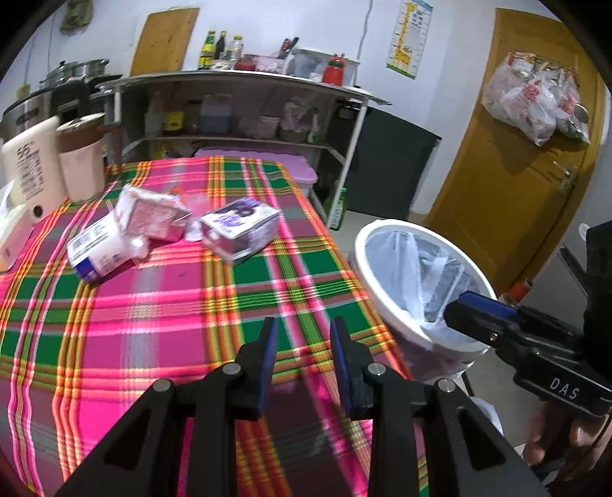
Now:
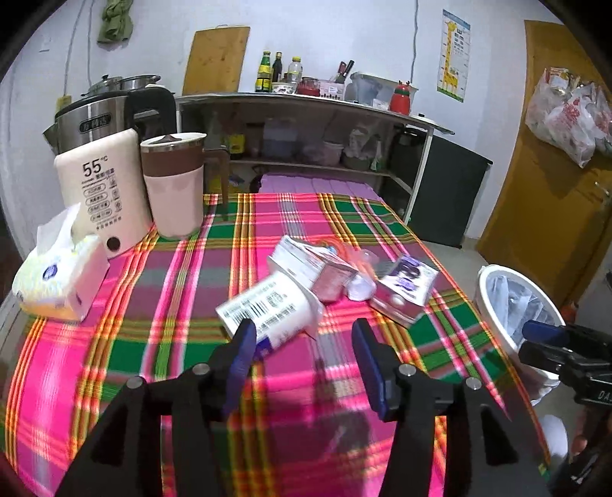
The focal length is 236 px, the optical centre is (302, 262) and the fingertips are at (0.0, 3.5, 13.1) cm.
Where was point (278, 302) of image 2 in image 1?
[98, 233]
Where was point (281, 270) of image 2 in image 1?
[112, 210]
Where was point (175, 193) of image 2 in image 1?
[77, 165]
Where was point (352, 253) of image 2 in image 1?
[191, 198]
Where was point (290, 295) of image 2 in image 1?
[108, 228]
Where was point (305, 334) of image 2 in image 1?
[134, 265]
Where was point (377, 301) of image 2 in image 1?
[205, 240]
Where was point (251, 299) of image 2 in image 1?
[85, 232]
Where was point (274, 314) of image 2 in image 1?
[91, 242]
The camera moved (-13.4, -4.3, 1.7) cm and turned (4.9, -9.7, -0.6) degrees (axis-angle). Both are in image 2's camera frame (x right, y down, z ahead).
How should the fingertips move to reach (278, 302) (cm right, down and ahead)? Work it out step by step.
Same point in image 1: (98, 233)
Lens distortion: too large to triangulate
Depth by eye: about 16.1 cm
Right of the camera = (x - centre x) * depth / focal length = (278 - 302) * 16.1 / 236 = -1.6 cm
Down from the camera = (y - centre y) * depth / focal length = (302 - 262) * 16.1 / 236 = 2.7 cm
From the fingertips = (right, down, depth) - fingertips = (-1.6, 2.7, 16.1) - (0.0, 3.5, 13.1) = (-1.6, -0.8, 3.0) cm
Would the fingertips close on that exact spot? no
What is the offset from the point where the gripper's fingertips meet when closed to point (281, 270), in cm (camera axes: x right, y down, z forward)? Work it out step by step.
Same point in image 1: (112, 210)
Lens distortion: too large to triangulate
Depth by eye: about 18.4 cm
Right of the camera = (x - centre x) * depth / focal length = (281 - 302) * 18.4 / 236 = -1.6 cm
Down from the camera = (y - centre y) * depth / focal length = (270 - 262) * 18.4 / 236 = 0.6 cm
From the fingertips = (right, down, depth) - fingertips = (-1.6, 0.6, 18.4) - (0.0, 3.5, 13.1) = (-1.6, -2.9, 5.3) cm
Would the fingertips close on that exact spot? no
